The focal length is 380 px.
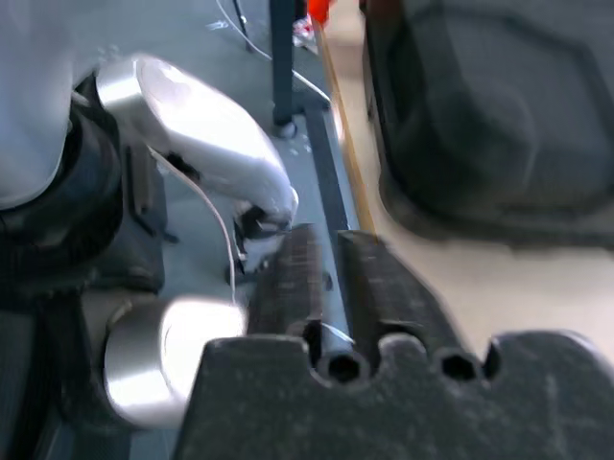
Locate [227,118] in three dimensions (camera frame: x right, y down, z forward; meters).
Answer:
(-0.080, -0.121, 0.409)

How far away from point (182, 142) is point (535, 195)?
0.983 ft

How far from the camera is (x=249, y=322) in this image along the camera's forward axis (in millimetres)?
79

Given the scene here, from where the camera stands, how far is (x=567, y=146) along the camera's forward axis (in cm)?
16.8

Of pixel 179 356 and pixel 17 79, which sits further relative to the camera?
pixel 179 356

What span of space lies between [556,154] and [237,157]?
0.320 m

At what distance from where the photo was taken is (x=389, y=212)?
18.4cm

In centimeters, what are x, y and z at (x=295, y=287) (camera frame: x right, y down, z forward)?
(-0.2, 1.2, 8.1)

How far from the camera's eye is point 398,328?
0.073 m

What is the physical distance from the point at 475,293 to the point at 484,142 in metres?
0.066

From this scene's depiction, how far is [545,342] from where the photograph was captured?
0.204 feet

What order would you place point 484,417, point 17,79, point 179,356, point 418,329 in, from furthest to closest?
1. point 179,356
2. point 17,79
3. point 418,329
4. point 484,417

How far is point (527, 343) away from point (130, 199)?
0.817 feet

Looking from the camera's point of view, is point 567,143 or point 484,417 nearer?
point 484,417

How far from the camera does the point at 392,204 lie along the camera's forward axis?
0.186m

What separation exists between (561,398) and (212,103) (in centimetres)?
39.8

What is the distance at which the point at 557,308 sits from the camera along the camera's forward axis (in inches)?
6.58

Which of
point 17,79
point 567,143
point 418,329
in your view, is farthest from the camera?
point 567,143

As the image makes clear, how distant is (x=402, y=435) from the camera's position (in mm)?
48

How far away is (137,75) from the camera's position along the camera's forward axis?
1.063ft

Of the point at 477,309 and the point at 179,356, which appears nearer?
the point at 477,309

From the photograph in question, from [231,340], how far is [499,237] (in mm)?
157

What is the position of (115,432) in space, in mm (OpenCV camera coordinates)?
(-132, 144, 267)
